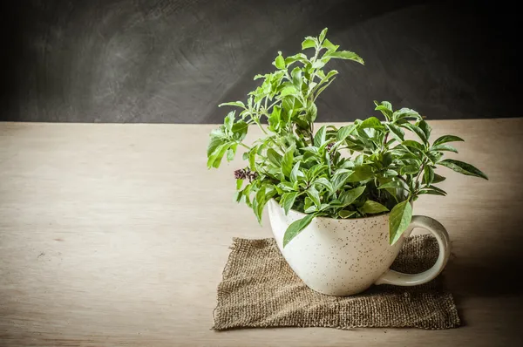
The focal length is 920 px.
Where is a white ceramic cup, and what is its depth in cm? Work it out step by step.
Pixel: (351, 251)
Edge pixels: (278, 246), (447, 258)
Apparent size = √((447 − 278)² + (258 − 246)²) = 169 px
Physical size ≈ 13.2 cm
Depth = focal length × physical size / apparent size = 920 × 13.2 / 169 = 71.9 cm
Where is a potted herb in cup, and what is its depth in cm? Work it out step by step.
Pixel: (333, 175)
Edge pixels: (254, 78), (427, 280)
Apparent size = √((427 − 254)² + (280 − 78)²) = 266 px
Physical size ≈ 20.7 cm
Depth = focal length × physical size / apparent size = 920 × 20.7 / 266 = 71.6 cm
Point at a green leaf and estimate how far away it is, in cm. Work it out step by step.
Pixel: (463, 168)
Edge pixels: (441, 160), (487, 177)
Apparent size = √((487 − 441)² + (177 − 160)²) = 49 px
Physical size ≈ 3.7 cm
Depth = focal length × physical size / apparent size = 920 × 3.7 / 49 = 69.5 cm
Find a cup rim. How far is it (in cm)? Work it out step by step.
Pixel: (334, 219)
Edge pixels: (270, 200), (388, 216)
Apparent size = √((388 − 270)² + (216 − 200)²) = 119 px
Physical size ≈ 9.1 cm
Depth = focal length × physical size / apparent size = 920 × 9.1 / 119 = 70.4 cm
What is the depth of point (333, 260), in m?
0.717
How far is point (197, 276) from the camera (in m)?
0.782
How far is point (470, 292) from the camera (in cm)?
74.8
